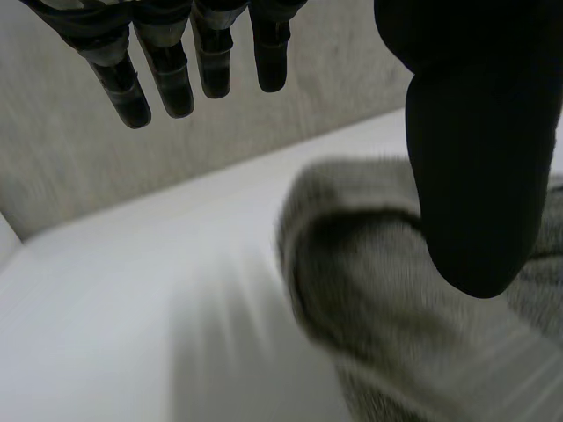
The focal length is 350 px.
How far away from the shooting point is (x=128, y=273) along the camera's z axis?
43.0 centimetres

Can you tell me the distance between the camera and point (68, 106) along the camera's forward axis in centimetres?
57.1

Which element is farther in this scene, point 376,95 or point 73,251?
point 376,95

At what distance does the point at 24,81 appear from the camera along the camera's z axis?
1.777 ft

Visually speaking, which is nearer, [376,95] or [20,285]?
[20,285]

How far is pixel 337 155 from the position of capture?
0.612 metres

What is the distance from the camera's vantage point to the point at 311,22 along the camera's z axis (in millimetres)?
633

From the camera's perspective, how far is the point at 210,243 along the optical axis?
17.45 inches

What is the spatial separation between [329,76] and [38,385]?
64.4 cm

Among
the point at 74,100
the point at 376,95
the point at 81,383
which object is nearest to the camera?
the point at 81,383

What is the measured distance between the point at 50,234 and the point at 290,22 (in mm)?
574

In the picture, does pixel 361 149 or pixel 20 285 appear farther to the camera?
pixel 361 149

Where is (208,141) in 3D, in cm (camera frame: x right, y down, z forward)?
(-14.1, -13.9, 65.8)

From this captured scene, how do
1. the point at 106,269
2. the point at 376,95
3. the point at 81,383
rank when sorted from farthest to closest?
the point at 376,95
the point at 106,269
the point at 81,383

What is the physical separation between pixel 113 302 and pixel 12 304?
152 mm

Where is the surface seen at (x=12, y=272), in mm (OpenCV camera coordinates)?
(-401, 87, 509)

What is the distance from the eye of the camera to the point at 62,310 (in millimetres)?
390

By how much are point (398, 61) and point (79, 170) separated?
2.146ft

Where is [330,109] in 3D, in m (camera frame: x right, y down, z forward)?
(0.098, -0.213, 0.704)

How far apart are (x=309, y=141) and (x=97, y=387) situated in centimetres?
55.4

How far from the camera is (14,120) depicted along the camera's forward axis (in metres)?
0.556

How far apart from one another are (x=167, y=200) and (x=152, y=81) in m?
0.206

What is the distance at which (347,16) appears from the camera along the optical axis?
64.6 centimetres
